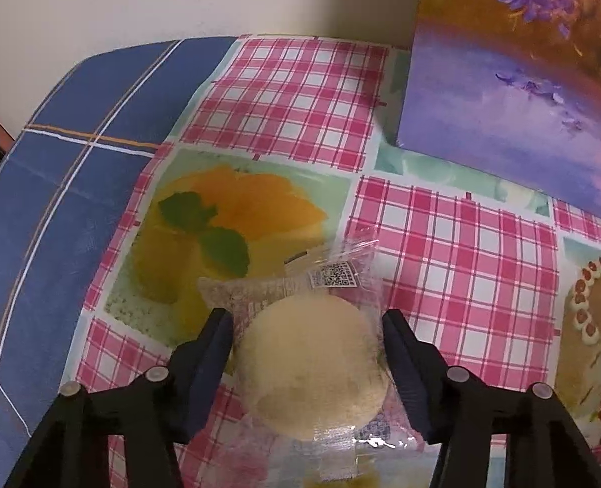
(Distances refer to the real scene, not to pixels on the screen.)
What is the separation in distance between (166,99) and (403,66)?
0.190m

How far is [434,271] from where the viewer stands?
0.138 m

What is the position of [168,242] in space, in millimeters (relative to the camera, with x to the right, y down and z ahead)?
(-75, -1, 163)

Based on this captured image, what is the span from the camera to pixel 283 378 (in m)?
0.096

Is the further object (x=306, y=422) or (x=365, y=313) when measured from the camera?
(x=365, y=313)

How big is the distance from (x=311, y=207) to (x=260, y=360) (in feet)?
0.283

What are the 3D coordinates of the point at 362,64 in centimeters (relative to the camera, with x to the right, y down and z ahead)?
(4.6, -13.5, 20.0)

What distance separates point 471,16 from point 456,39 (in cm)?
1.5

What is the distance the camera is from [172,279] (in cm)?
15.4

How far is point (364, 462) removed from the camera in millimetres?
109

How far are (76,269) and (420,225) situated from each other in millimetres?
213

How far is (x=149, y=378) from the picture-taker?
7.2cm

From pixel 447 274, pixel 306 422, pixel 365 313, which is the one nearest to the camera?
pixel 306 422

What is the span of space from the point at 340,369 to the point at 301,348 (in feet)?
0.050

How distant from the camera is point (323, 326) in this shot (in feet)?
0.344

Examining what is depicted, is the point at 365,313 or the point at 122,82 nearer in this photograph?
the point at 365,313

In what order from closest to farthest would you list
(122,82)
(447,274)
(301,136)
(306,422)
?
(306,422)
(447,274)
(301,136)
(122,82)

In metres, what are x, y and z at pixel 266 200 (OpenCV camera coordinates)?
(-0.018, -0.023, 0.164)

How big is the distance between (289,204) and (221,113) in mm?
94

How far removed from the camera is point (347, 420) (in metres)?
0.092

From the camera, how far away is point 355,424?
9.2 centimetres

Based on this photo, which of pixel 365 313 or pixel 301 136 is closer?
pixel 365 313

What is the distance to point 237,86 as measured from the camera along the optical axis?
0.679ft
